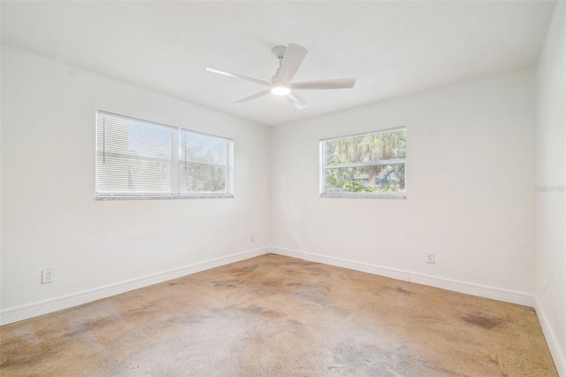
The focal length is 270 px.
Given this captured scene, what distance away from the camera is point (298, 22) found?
1.99 meters

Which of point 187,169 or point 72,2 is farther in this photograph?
point 187,169

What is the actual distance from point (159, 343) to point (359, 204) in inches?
117

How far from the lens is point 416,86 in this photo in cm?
317

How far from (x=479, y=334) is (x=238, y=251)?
10.8ft

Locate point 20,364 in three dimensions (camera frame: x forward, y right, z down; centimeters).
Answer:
(178, -175, 117)

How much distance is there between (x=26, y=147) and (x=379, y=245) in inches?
160

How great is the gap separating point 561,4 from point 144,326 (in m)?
3.79

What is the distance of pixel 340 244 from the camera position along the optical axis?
412 cm

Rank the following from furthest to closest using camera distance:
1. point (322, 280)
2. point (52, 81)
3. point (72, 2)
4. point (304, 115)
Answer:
point (304, 115) > point (322, 280) > point (52, 81) > point (72, 2)

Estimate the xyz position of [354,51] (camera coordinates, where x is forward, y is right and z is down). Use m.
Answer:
(2.40, 0.64, -1.23)

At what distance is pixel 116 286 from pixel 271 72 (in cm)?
289

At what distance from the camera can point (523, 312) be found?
2504 mm

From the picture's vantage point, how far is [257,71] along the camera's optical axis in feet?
9.02

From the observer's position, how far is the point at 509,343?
6.57 ft

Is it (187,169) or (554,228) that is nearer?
(554,228)

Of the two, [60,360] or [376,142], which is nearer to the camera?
[60,360]

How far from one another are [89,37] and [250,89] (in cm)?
160

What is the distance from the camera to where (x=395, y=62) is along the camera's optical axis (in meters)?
2.60

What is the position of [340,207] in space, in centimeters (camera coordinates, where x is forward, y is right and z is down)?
(413, 90, 29)

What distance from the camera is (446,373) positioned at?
1.68 m

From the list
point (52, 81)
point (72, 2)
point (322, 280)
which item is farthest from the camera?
point (322, 280)

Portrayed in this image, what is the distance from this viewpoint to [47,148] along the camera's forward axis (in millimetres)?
2539
